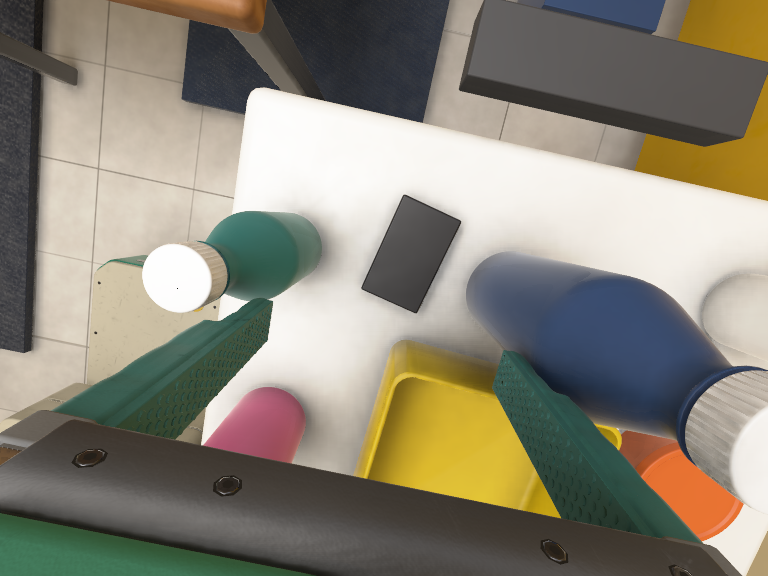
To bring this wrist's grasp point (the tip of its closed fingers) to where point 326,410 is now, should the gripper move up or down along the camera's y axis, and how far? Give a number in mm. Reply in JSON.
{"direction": "down", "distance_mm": 88}

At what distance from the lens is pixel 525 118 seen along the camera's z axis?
3.644ft

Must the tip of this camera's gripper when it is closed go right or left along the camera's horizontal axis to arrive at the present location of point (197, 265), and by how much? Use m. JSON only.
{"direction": "left", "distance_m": 0.078}

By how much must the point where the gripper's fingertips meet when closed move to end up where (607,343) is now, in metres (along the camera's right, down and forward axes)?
(0.091, -0.009, -0.055)

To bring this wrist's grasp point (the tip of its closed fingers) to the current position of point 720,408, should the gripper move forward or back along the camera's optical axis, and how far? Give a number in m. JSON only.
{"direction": "back", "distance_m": 0.098}

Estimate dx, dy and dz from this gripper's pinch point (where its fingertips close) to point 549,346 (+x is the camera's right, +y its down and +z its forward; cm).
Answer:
(7.8, -0.4, -3.2)

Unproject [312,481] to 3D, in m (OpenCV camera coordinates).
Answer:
(-0.013, 0.036, 0.069)

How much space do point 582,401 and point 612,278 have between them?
60mm

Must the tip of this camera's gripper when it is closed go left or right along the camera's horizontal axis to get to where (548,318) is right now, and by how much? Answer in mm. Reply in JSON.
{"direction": "right", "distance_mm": 79}

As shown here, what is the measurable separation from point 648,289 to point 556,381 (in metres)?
0.058

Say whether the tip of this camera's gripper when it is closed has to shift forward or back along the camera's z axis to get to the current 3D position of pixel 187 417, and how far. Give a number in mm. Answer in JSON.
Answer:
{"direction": "back", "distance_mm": 82}

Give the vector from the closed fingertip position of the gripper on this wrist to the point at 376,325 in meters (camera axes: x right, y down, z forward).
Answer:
(-0.007, 0.003, 0.139)

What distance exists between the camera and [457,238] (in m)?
0.329

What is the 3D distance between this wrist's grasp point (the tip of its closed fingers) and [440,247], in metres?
0.138

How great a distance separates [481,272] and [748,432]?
0.701ft

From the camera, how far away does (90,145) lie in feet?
3.751

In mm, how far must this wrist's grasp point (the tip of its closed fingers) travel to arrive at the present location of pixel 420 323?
142

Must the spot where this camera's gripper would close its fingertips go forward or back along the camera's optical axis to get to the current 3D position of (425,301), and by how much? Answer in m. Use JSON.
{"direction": "forward", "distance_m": 0.134}

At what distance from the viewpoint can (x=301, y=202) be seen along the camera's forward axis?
12.80 inches

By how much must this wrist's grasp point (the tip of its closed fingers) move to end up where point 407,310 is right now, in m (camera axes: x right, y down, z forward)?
(0.021, -0.011, 0.136)
